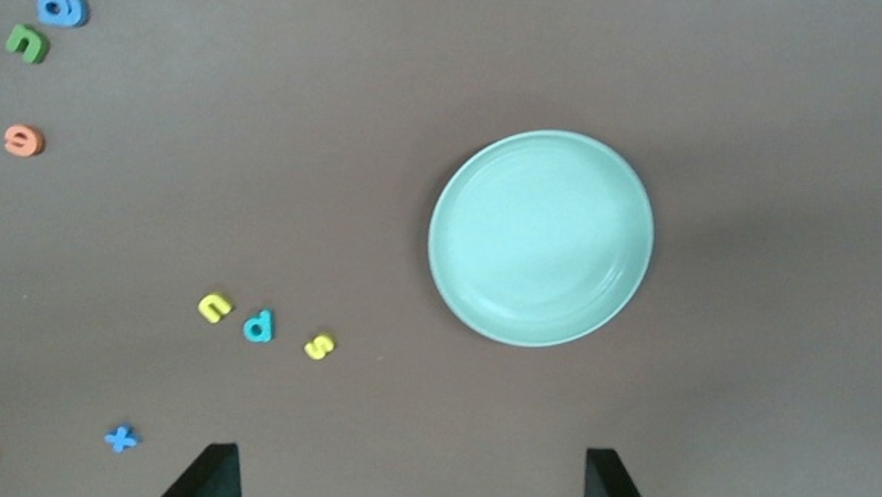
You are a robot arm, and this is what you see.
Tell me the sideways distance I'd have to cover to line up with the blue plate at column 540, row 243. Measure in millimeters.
right by 91 mm
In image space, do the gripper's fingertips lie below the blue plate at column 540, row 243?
yes
